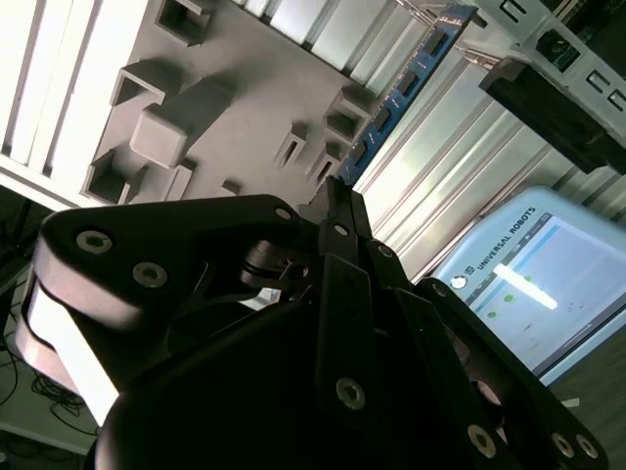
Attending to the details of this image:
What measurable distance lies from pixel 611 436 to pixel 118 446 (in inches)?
109.09

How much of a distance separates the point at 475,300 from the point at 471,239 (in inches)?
3.19

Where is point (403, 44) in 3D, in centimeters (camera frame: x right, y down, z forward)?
(7.6, -15.7, 32.1)

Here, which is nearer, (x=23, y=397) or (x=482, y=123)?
(x=482, y=123)

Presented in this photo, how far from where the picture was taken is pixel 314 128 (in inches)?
13.95

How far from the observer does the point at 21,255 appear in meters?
1.050

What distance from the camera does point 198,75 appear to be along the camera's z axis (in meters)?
0.333

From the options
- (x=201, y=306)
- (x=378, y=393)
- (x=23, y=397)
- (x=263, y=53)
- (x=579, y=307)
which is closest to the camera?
(x=378, y=393)

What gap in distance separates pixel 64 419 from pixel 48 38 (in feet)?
6.677

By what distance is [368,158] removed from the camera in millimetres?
160

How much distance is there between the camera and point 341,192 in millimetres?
152

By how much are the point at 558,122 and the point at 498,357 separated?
0.162 meters

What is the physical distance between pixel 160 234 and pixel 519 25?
6.64 inches

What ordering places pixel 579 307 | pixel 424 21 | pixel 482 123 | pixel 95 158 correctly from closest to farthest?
pixel 424 21 → pixel 482 123 → pixel 95 158 → pixel 579 307

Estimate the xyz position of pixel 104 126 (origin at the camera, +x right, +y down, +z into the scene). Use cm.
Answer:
(-19.6, -10.0, 36.3)

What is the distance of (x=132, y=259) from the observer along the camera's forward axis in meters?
0.073

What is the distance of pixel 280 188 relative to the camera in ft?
1.267

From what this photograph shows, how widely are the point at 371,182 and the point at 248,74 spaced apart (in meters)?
0.152

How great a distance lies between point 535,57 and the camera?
0.169 m

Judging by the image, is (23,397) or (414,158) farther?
(23,397)

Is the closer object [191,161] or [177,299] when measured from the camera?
[177,299]

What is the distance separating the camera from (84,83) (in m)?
0.344

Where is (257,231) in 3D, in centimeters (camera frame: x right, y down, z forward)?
(-1.4, 0.0, 10.2)
